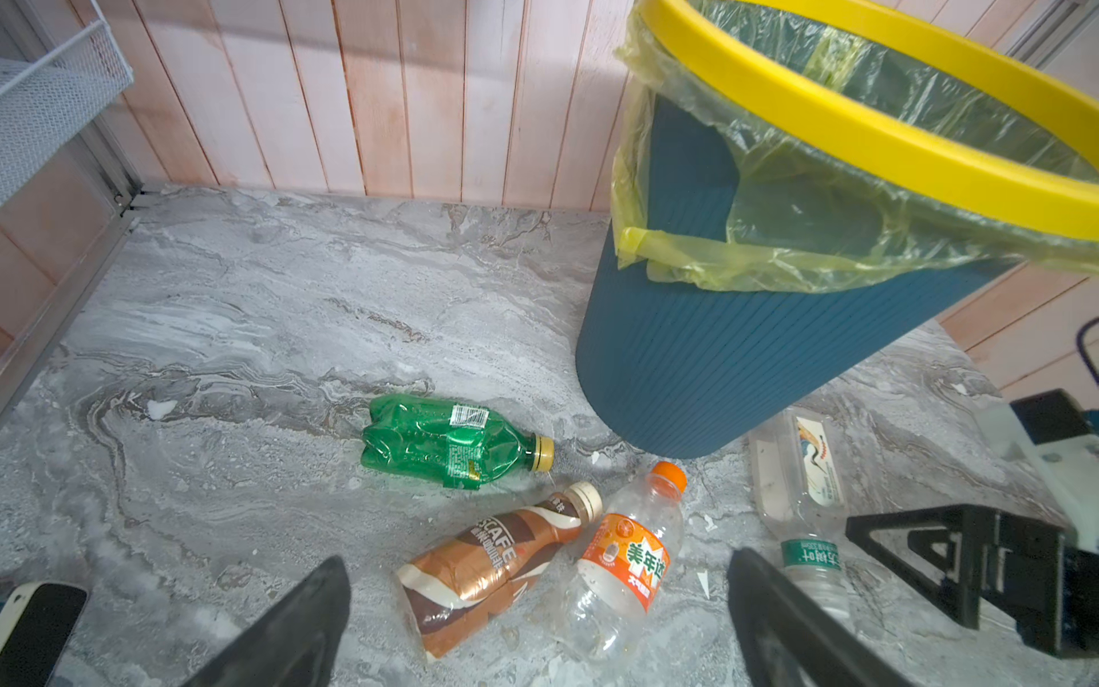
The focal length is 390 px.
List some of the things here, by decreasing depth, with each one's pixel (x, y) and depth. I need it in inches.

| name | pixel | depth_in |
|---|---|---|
| clear bottle orange cap | [667, 470] | 13.1 |
| green plastic bottle | [453, 444] | 12.7 |
| clear bottle green label | [817, 553] | 12.3 |
| blue trash can | [676, 370] | 11.3 |
| brown coffee bottle | [453, 589] | 9.5 |

